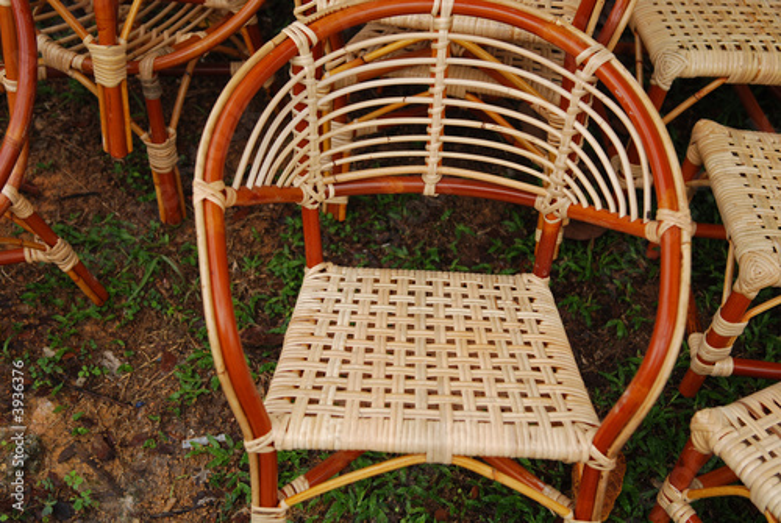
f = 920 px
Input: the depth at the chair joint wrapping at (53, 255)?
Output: Around 1.44m
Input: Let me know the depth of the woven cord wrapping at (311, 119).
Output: Around 1.16m
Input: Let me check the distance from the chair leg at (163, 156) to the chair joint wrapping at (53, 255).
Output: Around 0.25m
